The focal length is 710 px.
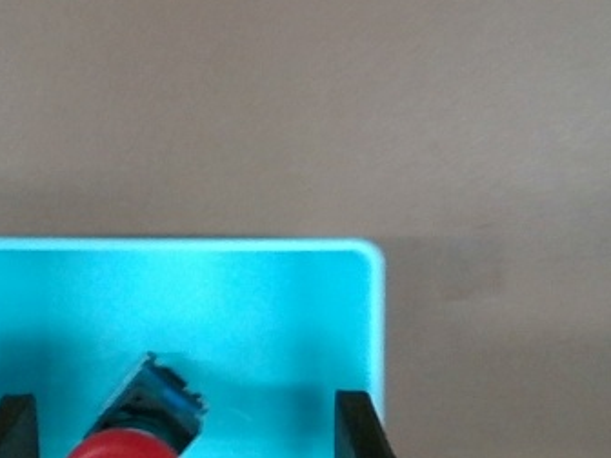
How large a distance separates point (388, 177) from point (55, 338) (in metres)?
0.144

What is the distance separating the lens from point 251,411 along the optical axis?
0.927 ft

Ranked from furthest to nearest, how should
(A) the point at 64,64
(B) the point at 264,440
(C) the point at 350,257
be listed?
(B) the point at 264,440
(A) the point at 64,64
(C) the point at 350,257

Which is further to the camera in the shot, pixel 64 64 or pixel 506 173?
pixel 506 173

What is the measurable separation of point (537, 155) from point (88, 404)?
0.661 feet

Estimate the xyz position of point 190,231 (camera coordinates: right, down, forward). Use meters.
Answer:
(-0.045, 0.001, 0.273)

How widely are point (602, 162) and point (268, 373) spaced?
6.16 inches

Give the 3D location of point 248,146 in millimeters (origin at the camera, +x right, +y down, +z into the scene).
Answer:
(-23, -32, 273)

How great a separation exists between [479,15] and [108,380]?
20.4 centimetres

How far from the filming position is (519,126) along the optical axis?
0.286m

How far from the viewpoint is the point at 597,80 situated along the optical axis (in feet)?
0.945

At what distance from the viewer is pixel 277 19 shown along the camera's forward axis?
27.0cm

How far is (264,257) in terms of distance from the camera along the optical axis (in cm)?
27.7

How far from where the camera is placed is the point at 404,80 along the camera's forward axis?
279 mm

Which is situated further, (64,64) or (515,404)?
(515,404)

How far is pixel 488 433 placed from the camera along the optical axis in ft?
0.969

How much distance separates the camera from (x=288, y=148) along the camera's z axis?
0.275m

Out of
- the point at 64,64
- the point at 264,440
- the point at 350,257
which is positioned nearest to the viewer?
the point at 350,257

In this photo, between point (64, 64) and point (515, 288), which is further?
point (515, 288)

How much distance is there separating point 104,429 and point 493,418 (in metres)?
0.158

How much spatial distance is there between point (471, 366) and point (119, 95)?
17.5 cm

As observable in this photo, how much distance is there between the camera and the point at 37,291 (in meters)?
0.267

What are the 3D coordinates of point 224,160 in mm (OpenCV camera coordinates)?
(-32, -27, 272)
